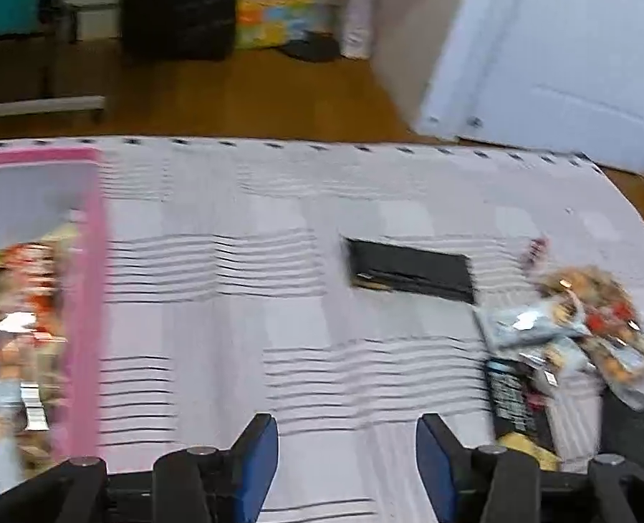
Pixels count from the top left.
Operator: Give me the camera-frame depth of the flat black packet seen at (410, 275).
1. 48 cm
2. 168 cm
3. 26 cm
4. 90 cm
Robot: 1. 48 cm
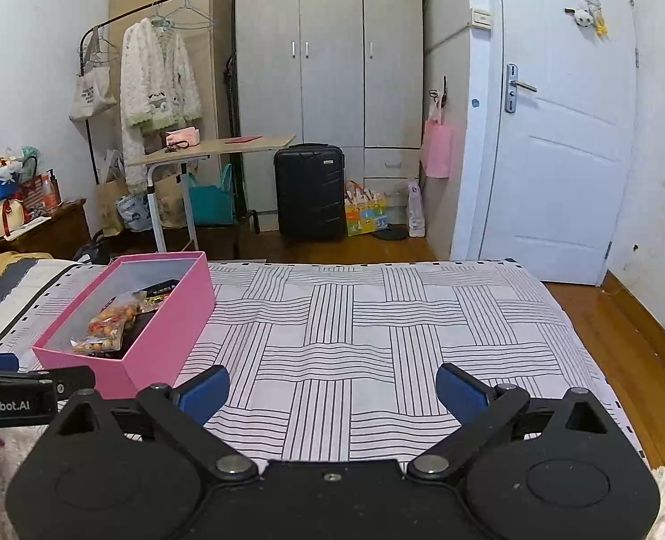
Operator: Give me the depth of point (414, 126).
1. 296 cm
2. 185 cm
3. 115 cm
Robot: 2. 185 cm
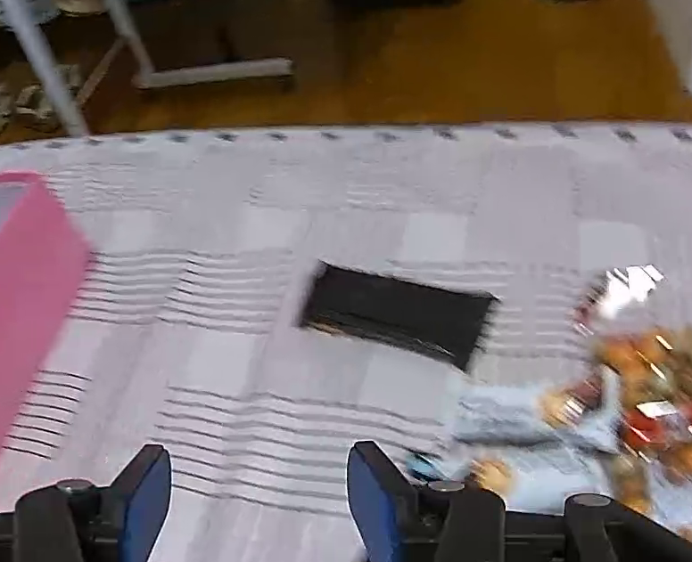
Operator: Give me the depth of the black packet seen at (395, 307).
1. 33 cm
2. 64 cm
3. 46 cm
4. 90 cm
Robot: 3. 46 cm
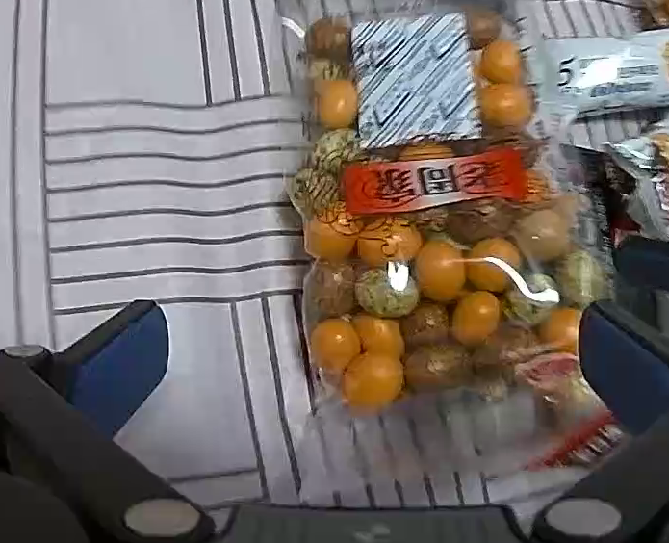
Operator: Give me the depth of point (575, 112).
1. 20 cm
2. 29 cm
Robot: 2. 29 cm
